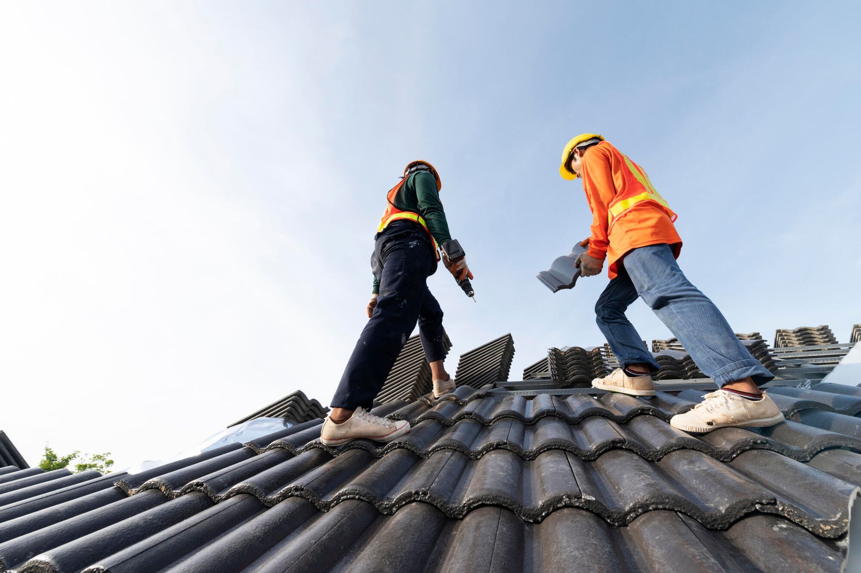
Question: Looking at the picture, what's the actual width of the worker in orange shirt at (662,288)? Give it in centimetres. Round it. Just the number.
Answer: 47

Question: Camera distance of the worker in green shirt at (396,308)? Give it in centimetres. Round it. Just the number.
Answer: 251

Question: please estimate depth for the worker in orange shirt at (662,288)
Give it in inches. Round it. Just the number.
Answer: 87

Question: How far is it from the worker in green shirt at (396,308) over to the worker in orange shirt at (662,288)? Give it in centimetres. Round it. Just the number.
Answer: 124

